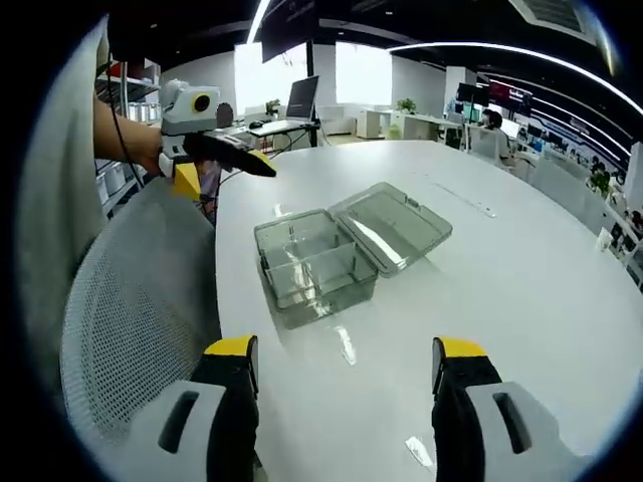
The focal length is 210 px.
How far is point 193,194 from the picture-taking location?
132 millimetres

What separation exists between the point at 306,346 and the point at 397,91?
552.1 centimetres

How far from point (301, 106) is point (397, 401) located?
111.9 centimetres

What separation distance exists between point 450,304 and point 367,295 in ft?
0.37

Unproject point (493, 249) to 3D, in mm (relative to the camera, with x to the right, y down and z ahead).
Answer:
(296, 9, 326)

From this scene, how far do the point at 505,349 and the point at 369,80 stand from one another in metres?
5.21

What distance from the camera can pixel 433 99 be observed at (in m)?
4.21

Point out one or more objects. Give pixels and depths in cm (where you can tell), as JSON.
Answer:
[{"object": "grey mesh chair", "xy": [131, 331]}, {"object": "clear plastic compartment box", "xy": [311, 266]}, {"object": "white table", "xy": [502, 281], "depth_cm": 26.4}]

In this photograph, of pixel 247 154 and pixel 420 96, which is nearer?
pixel 247 154

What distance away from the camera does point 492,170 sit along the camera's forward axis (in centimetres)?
76.2

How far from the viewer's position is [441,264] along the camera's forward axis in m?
0.30

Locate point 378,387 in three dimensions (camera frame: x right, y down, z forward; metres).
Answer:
(0.039, 0.139, 0.171)

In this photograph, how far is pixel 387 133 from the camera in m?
3.84

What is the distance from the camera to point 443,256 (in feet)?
1.03

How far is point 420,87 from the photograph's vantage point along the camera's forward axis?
13.026 ft

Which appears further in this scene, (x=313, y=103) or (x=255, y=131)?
(x=255, y=131)

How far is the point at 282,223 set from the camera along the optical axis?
1.044ft

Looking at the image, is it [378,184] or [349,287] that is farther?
[378,184]
